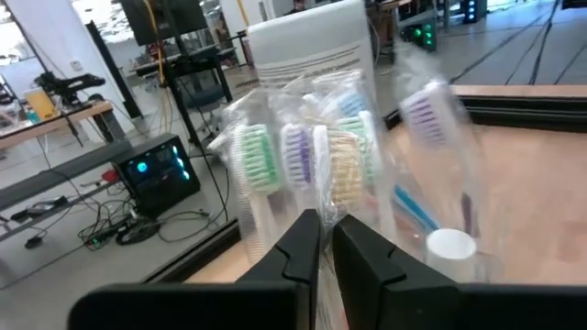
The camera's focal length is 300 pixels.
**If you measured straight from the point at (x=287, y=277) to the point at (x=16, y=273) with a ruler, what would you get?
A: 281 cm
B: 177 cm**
A

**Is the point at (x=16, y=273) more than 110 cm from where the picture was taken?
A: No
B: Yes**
B

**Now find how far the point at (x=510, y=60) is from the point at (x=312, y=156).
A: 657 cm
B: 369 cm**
B

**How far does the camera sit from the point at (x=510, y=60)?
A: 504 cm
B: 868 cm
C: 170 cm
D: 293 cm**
D

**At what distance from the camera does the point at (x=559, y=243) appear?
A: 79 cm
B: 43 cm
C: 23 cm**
C

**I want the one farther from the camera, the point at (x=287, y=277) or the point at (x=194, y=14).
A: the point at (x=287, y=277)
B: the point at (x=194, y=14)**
B

